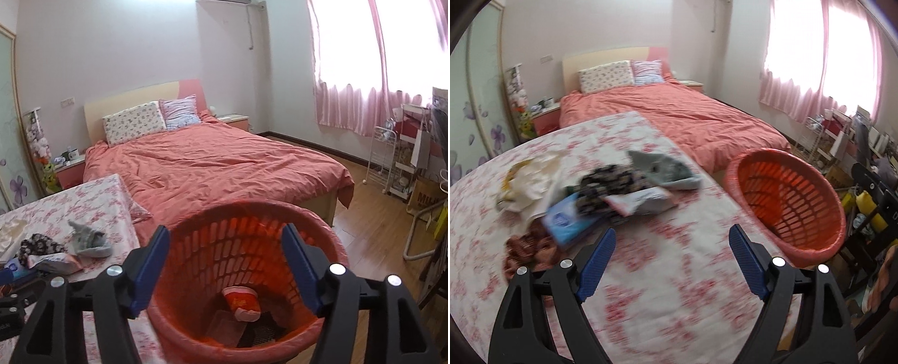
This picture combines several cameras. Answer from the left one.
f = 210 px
Am I right that the red paper cup near <241, 304> is closer to the camera than the orange basket near <327, 238>, or not? Answer yes or no.
No
Given the spot at pixel <75, 210> and the spot at pixel <312, 128>, return the one farther from the camera.
The spot at pixel <312, 128>
please estimate depth for the spot at pixel <357, 240>
[feet]
3.7 feet
